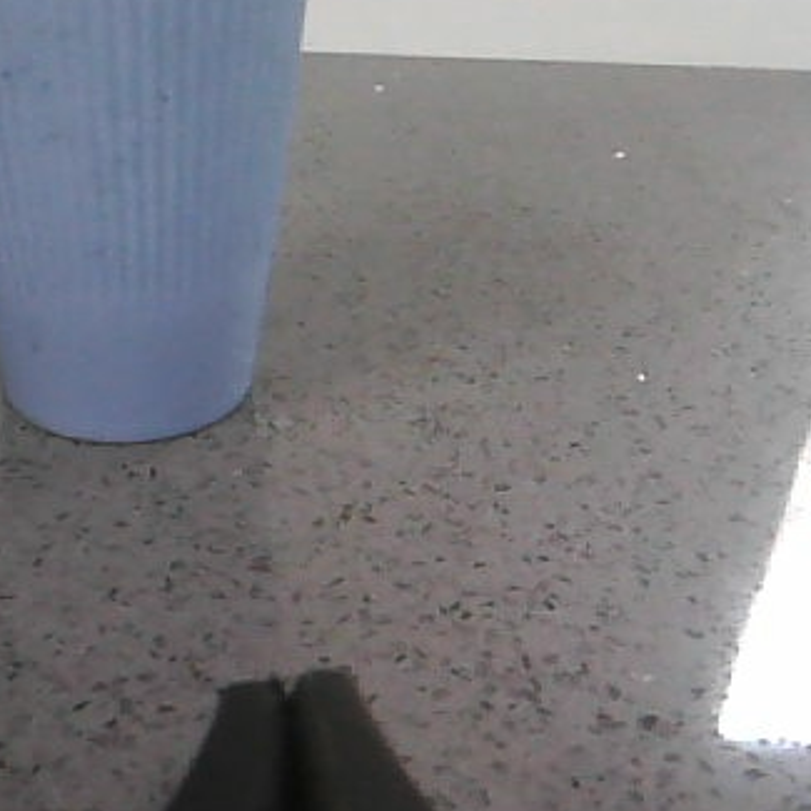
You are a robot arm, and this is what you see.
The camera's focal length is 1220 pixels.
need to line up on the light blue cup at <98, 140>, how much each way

The move is 34 mm to the left and 44 mm up.

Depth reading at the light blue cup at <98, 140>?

Maybe 211 mm.

